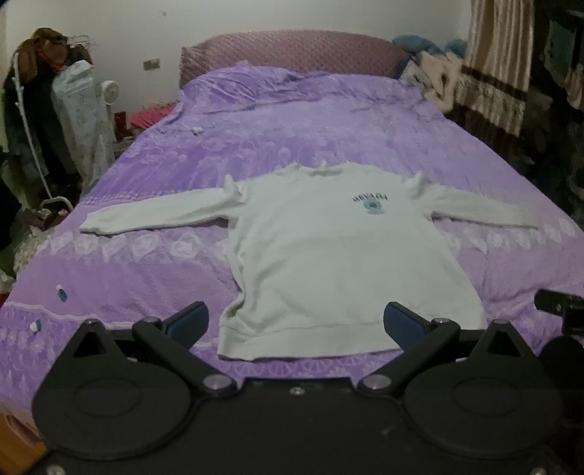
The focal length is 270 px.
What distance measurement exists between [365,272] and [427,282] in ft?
0.400

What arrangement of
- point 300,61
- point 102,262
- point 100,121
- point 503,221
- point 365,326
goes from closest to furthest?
point 365,326
point 102,262
point 503,221
point 100,121
point 300,61

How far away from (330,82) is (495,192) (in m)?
1.312

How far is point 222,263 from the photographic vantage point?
1.756 ft

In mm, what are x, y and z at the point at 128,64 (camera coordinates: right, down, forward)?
(-1634, -1667, 1847)

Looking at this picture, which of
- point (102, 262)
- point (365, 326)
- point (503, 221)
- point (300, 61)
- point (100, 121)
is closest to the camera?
point (365, 326)

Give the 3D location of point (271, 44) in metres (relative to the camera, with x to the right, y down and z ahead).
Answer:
(-0.217, -1.529, 1.758)

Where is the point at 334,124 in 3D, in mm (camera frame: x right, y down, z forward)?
(170, -545, 1230)

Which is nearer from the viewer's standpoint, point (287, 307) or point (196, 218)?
point (287, 307)

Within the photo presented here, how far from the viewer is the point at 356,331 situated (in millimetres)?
405

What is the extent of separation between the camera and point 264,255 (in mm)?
543

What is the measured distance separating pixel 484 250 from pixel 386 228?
253mm

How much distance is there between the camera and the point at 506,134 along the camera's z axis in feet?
4.571

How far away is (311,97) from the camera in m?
1.589

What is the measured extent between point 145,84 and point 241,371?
2.737 m

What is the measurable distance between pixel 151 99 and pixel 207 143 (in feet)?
5.905

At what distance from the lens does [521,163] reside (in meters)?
1.562

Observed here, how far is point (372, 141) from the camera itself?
107.1 centimetres

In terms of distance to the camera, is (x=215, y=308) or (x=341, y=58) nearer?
(x=215, y=308)

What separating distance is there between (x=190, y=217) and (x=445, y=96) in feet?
6.864

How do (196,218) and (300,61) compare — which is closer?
(196,218)

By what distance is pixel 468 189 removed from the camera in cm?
80.8

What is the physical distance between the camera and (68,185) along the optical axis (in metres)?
1.711
